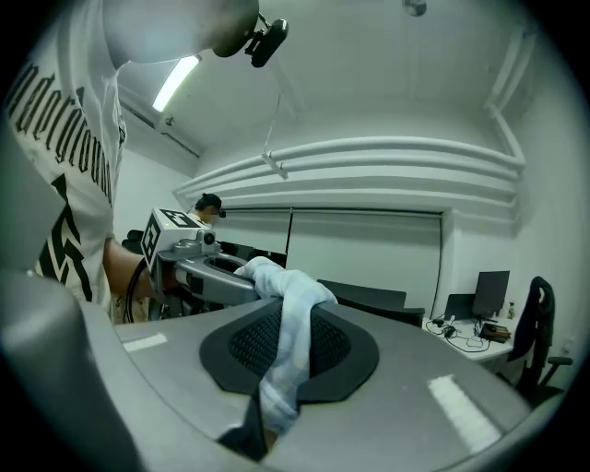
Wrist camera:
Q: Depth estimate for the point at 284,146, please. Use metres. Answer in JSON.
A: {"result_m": 1.67}
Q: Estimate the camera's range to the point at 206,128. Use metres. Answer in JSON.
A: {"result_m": 2.09}
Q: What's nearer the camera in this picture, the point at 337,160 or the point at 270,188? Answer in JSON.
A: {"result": "point at 337,160"}
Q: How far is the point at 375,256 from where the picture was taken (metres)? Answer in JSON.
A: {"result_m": 1.32}
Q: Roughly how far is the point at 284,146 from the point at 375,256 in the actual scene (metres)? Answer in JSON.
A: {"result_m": 1.74}
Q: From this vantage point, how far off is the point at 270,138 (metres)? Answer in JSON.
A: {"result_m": 1.80}
